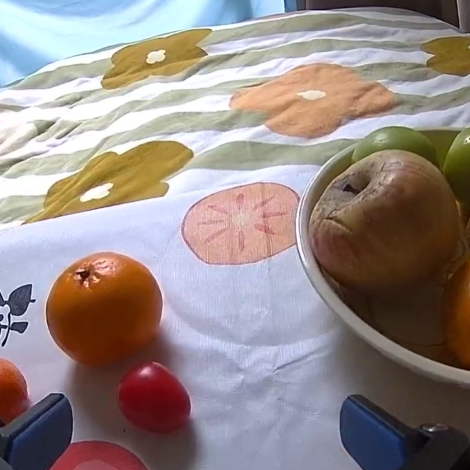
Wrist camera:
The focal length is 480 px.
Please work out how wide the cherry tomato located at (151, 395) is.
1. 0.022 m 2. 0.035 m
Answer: 2. 0.035 m
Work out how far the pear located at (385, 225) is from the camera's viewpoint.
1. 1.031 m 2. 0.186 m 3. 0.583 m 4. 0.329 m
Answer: 2. 0.186 m
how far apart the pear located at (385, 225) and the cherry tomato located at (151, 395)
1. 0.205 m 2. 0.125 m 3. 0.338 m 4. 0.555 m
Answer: 2. 0.125 m
